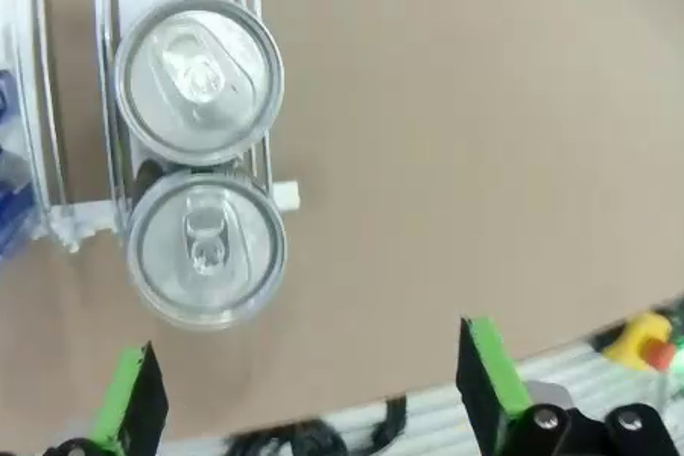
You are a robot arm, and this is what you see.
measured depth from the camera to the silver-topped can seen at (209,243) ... 18.1 cm
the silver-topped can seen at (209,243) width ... 5.4 cm
